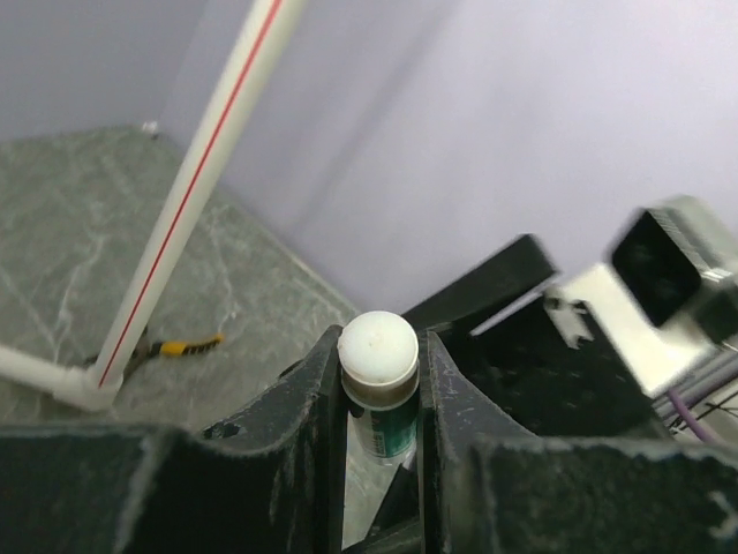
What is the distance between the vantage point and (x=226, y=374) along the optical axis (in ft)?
2.141

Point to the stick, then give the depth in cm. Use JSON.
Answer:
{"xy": [378, 358], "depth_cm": 10.3}

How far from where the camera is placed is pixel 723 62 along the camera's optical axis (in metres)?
0.622

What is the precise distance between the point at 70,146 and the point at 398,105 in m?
0.502

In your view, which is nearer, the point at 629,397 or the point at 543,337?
the point at 629,397

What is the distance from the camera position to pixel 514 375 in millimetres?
213

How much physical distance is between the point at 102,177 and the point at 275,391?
79.6 cm

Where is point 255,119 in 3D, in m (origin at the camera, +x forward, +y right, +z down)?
(0.890, -0.197, -0.275)

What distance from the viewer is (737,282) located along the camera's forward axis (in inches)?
6.48

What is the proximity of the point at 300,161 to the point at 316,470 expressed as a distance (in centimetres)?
84.1

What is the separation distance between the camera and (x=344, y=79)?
2.642ft

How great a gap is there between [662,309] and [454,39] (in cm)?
64.5

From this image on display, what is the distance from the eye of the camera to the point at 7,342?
53.5cm

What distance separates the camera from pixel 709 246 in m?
0.173

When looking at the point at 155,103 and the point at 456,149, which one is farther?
the point at 155,103

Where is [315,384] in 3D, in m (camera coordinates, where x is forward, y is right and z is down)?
(0.099, -0.010, 0.021)

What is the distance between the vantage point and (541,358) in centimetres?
20.9

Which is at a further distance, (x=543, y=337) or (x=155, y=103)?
(x=155, y=103)
